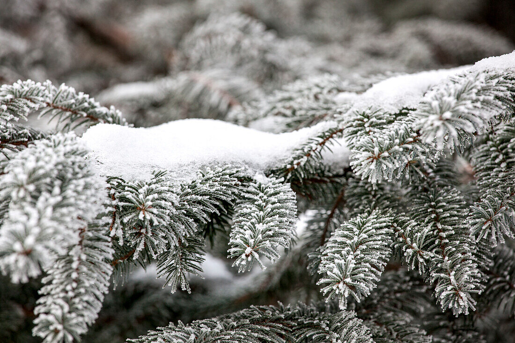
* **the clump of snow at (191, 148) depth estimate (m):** 0.394
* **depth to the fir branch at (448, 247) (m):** 0.331
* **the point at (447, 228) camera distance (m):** 0.344
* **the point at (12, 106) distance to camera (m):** 0.364
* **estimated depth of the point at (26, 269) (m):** 0.241
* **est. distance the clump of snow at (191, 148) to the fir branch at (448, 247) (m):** 0.273
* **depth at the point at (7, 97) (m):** 0.357
